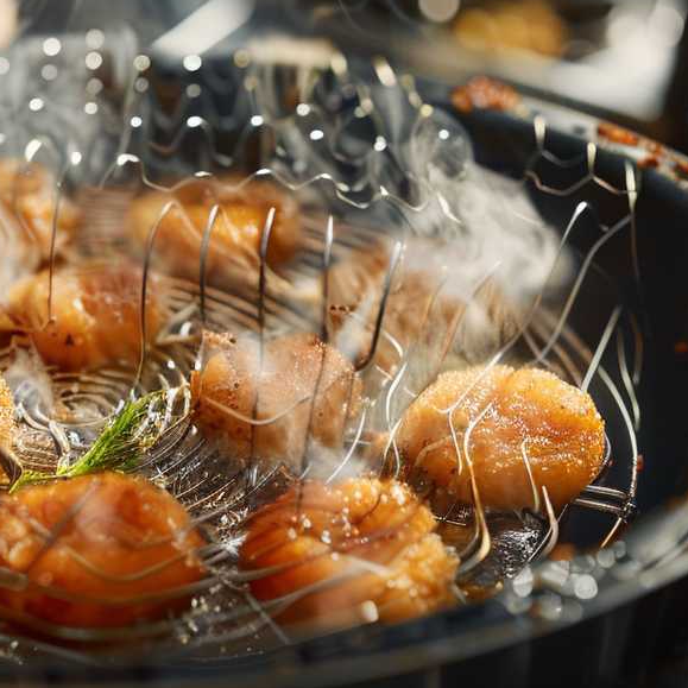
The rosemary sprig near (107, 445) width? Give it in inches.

0.4 inches.

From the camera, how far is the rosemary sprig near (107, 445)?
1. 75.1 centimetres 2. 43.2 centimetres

2

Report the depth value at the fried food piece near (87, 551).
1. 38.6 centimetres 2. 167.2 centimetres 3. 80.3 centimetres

1

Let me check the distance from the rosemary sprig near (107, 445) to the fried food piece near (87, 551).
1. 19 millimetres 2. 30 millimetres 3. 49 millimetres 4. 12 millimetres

3

